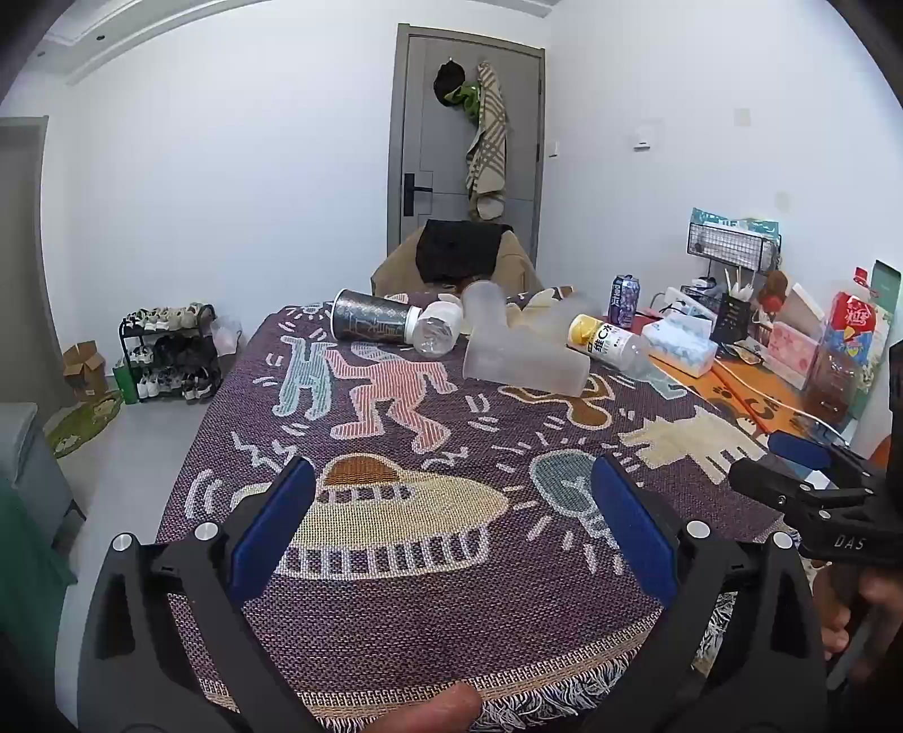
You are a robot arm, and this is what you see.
**From which side should air be blown at the plastic bottle at [609, 344] to move it away from the photo's middle, right or left?**
left

**Interpolating halfway from the frosted plastic cup at [515, 357] toward the dark printed cup at [362, 316], is the new point to the left or right of where you started?**
left

**Where would the plastic bottle at [609, 344] land, bottom or top, once the image is given a quarter-turn counterclockwise?**
top

**From the camera's angle, does the frosted plastic cup at [515, 357] head right if it's pushed at the dark printed cup at [362, 316]?**
no

